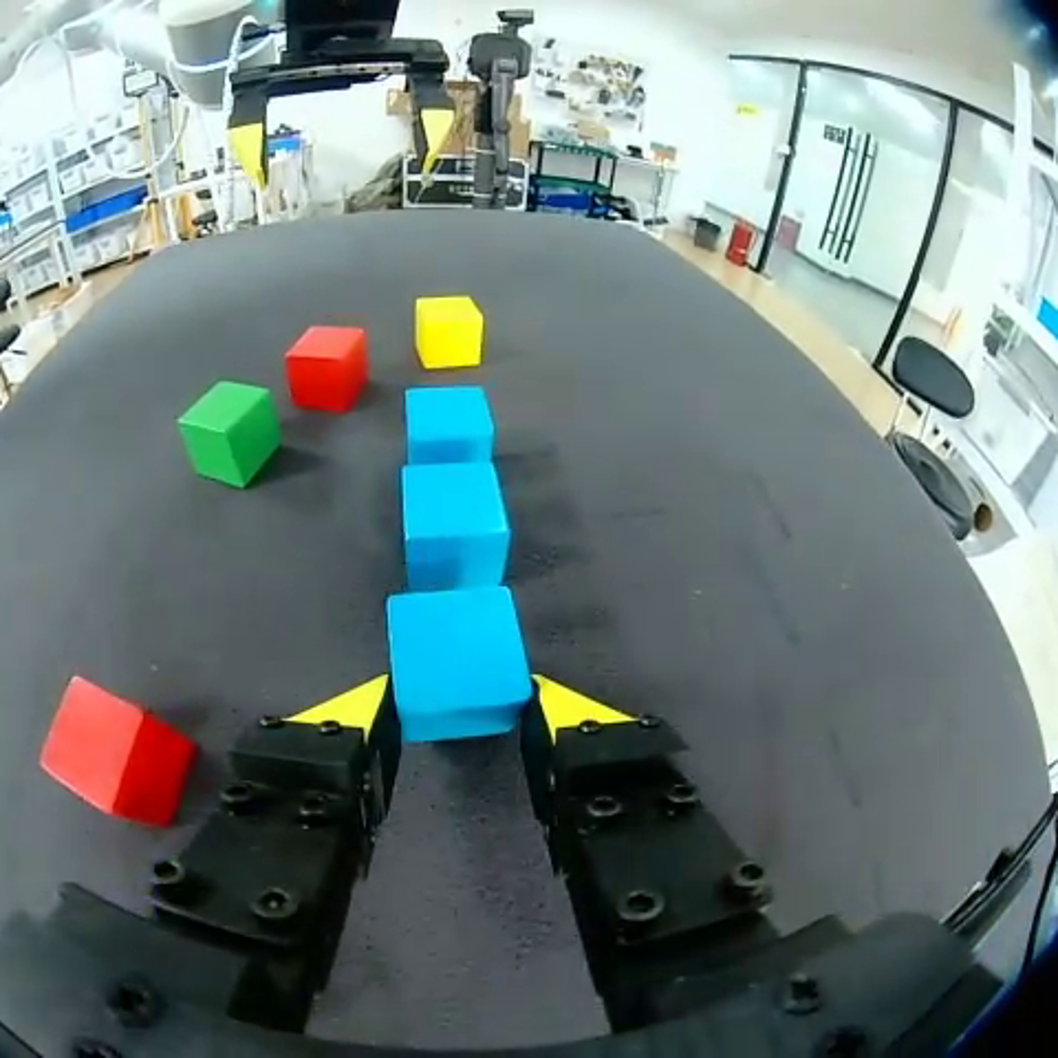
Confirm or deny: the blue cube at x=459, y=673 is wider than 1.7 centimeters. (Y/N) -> Y
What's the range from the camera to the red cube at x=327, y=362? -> 19.3 centimeters
